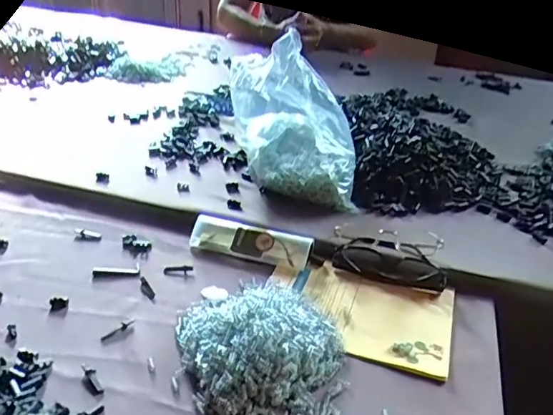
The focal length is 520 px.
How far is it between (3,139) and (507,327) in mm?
848

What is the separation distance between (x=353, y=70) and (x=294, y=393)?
3.251 feet

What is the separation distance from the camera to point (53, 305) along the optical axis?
57.4 centimetres

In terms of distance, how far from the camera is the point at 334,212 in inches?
28.67

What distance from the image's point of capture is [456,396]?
50.0 cm

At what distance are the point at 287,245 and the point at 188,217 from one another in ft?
0.494

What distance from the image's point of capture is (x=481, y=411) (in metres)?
0.487

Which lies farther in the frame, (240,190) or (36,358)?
(240,190)

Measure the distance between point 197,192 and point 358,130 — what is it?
1.038 ft

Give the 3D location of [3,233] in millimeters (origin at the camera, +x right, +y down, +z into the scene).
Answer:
(-362, 35, 692)

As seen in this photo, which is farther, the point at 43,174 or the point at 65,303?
the point at 43,174

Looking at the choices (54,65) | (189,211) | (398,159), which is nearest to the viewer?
(189,211)

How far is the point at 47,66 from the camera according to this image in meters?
1.194

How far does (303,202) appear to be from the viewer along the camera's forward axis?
29.07 inches

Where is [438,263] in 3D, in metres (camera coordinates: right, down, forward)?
(0.199, 0.069, 0.643)

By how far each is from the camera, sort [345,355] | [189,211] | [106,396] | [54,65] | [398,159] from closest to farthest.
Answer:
[106,396], [345,355], [189,211], [398,159], [54,65]

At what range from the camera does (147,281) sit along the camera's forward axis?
617 millimetres

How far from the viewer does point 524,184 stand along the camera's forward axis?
0.838 m

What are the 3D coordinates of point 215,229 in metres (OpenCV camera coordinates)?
(-0.079, 0.028, 0.683)

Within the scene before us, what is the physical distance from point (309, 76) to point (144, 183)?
0.967ft

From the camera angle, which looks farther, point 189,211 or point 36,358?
point 189,211

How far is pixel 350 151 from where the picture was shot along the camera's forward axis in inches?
31.39

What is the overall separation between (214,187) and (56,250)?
238 millimetres
